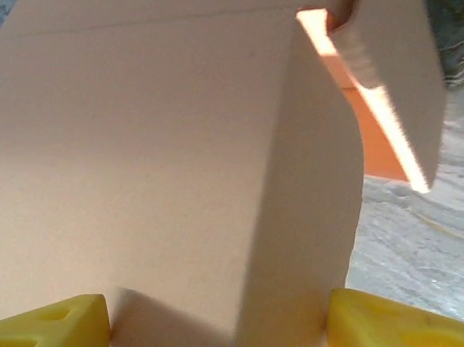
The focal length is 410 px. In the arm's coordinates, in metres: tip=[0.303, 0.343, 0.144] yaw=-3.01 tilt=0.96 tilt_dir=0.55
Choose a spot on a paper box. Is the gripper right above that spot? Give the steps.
Paper box: at (164, 162)
Where the gripper would land: (217, 311)
Gap right in the picture ≈ -0.022 m
Gap up in the picture ≈ 0.028 m
Picture right, in the arm's axes = (cos(yaw), sin(yaw)) = (cos(-3.01), sin(-3.01)) = (-0.991, -0.131)
Picture up, in the arm's axes = (-sin(yaw), cos(yaw)) = (0.131, -0.991)
Move = gap right × picture right + gap up × picture up = -0.022 × (-0.991, -0.131) + 0.028 × (0.131, -0.991) = (0.025, -0.025) m
New position = tip + move = (0.303, 0.343) + (0.025, -0.025) = (0.328, 0.318) m
Length of the move = √(0.025² + (-0.025)²) = 0.035 m
Lined up (within 0.02 m)? 0.035 ≥ 0.02, so no
